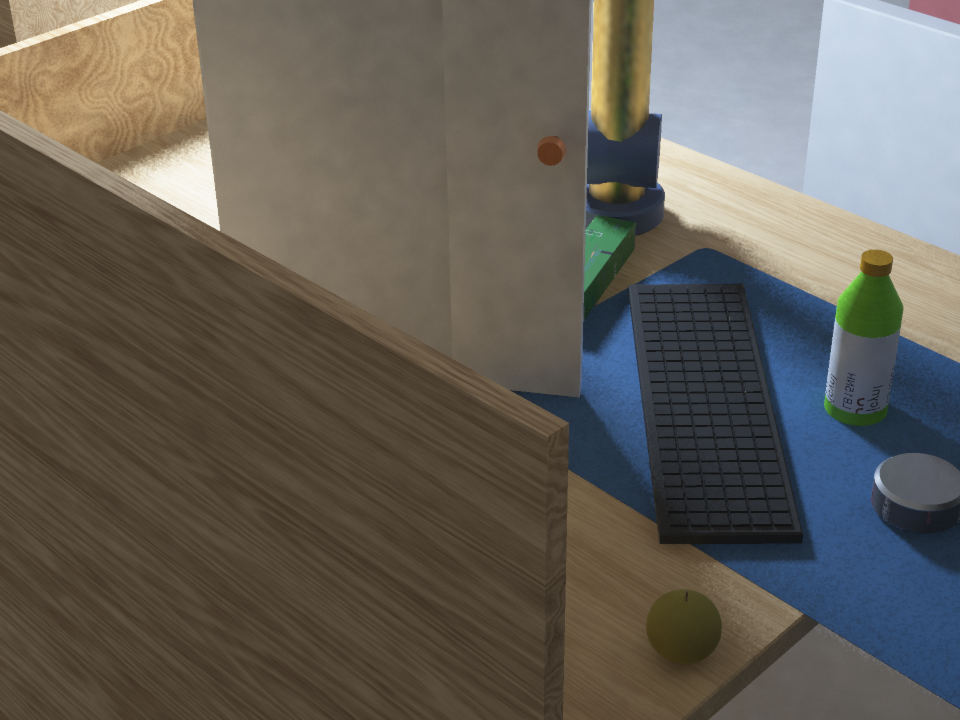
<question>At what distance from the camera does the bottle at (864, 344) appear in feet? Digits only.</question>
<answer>5.2</answer>
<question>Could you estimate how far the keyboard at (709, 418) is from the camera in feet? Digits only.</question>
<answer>5.3</answer>
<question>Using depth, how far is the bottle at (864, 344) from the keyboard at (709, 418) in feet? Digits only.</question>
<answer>0.5</answer>
